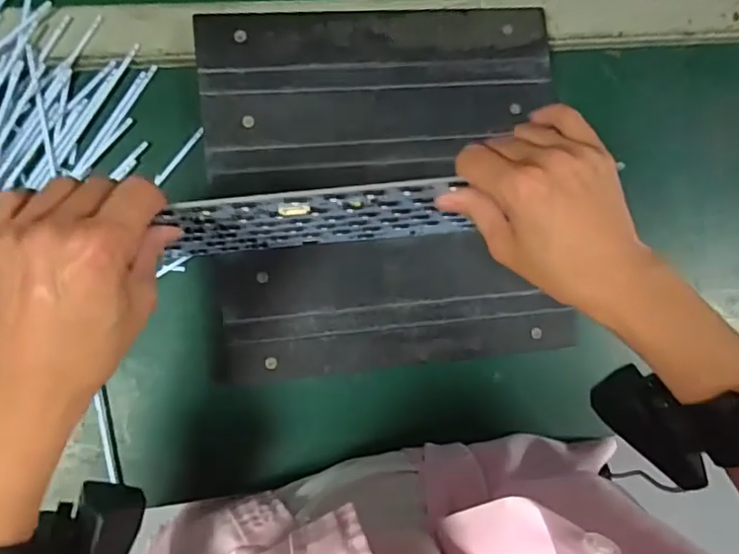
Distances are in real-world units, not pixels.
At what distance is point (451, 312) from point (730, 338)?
0.18 meters

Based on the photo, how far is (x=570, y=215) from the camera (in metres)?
0.26

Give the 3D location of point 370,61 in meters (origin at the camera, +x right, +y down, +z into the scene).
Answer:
(0.001, -0.149, 0.408)

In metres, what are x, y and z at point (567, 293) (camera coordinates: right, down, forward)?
(0.094, 0.008, 0.271)

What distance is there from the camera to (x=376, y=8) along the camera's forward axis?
16.37 inches

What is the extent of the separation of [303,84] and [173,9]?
10.6 cm

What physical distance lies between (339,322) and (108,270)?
0.18 metres

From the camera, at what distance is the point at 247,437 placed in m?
0.40

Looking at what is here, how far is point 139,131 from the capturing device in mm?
408

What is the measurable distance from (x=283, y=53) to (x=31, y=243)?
0.23m

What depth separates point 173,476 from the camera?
40.4 cm

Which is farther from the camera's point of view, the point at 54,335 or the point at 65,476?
the point at 65,476

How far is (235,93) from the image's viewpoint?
39.9 centimetres

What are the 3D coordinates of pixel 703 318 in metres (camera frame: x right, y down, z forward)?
(0.157, 0.020, 0.266)

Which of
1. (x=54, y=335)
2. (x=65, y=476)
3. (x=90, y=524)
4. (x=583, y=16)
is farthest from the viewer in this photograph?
(x=583, y=16)

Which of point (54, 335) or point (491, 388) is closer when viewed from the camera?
point (54, 335)

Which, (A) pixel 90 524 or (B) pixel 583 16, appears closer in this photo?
(A) pixel 90 524

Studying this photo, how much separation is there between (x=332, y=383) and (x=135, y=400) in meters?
0.13

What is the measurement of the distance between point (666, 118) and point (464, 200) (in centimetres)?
27.4

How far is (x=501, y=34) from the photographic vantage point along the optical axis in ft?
1.39

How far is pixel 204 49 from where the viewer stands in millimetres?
401

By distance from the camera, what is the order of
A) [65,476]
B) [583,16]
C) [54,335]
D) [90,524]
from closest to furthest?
[54,335] < [90,524] < [65,476] < [583,16]

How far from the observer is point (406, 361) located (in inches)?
15.51
